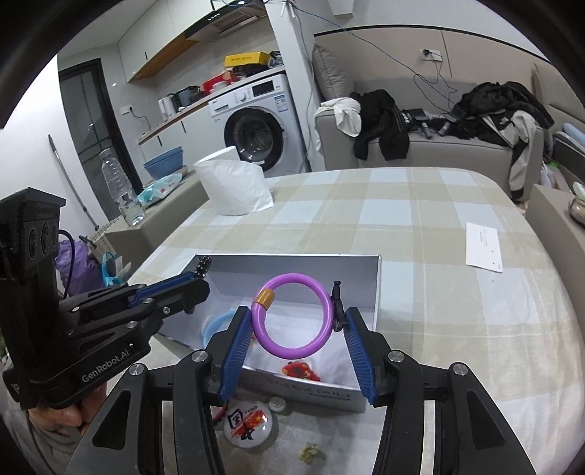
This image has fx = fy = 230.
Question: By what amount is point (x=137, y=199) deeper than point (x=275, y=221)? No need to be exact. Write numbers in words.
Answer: Ten centimetres.

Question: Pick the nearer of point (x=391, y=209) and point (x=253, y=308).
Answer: Point (x=253, y=308).

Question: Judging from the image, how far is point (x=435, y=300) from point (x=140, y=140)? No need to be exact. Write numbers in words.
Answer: Two hundred sixty-one centimetres.

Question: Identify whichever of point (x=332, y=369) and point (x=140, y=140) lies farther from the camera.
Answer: Point (x=140, y=140).

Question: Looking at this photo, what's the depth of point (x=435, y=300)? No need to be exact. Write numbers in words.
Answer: Eighteen centimetres.

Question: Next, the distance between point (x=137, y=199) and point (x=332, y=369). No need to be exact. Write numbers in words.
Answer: Fifty-eight centimetres.

